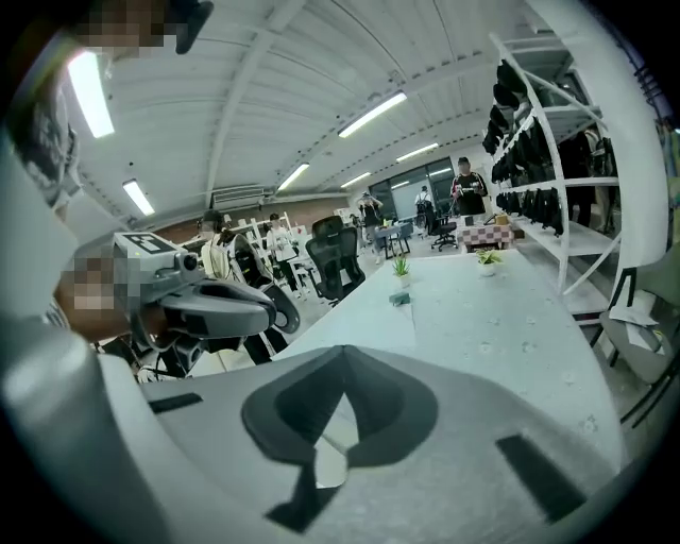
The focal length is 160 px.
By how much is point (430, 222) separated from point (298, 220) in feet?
12.488

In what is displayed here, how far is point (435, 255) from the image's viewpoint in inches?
120.17

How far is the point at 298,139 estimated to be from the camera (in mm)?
2508

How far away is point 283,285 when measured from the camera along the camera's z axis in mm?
4240

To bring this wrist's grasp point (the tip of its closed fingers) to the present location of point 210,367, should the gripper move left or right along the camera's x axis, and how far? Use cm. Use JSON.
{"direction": "left", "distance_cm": 164.3}

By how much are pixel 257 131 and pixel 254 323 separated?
121.18 inches

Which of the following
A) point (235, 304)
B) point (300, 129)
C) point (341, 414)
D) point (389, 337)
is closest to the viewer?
point (235, 304)

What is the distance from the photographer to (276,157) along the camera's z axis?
2.888m

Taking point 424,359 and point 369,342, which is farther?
point 369,342

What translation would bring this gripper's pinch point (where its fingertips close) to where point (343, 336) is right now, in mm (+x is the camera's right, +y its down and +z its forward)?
(14, 119, 277)

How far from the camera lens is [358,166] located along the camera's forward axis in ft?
15.104

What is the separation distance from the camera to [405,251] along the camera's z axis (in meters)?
3.982

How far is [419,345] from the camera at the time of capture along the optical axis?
0.908 ft

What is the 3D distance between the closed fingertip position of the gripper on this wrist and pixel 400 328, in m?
0.293

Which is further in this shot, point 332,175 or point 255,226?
point 332,175

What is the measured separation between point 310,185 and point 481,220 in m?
4.722

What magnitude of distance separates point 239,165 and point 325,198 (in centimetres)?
327.9

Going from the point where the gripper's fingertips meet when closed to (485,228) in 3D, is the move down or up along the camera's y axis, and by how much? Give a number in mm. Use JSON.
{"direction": "up", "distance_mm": 494}

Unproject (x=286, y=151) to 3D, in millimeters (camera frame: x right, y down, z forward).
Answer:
(-1133, -2435, 2791)

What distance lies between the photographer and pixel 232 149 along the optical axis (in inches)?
79.54

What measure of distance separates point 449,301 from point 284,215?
16.378 feet

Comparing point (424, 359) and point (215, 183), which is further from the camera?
point (215, 183)

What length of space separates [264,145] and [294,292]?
2.989 meters

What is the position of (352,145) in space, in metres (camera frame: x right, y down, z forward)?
(0.273, -2.958, 3.264)

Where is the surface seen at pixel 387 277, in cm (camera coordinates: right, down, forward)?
(19.8, 4.0, 66.3)

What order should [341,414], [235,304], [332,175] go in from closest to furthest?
[235,304]
[341,414]
[332,175]

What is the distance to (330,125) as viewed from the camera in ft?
7.714
